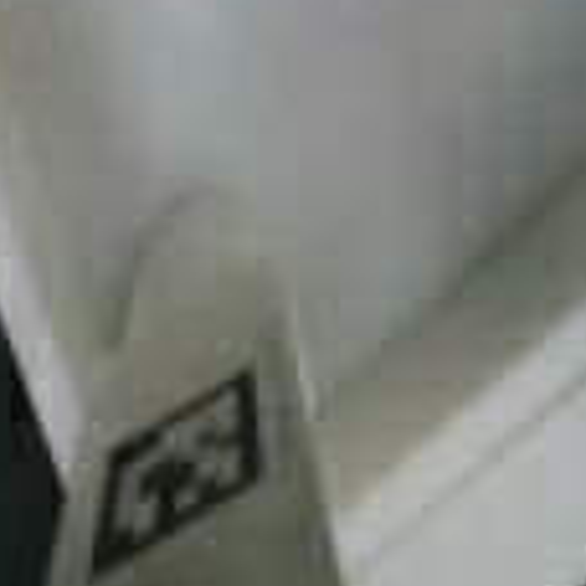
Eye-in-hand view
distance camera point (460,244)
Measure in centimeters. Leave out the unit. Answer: 16.2
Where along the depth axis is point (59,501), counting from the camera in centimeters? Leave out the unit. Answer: 16.5
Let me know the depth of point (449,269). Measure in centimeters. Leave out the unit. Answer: 16.3
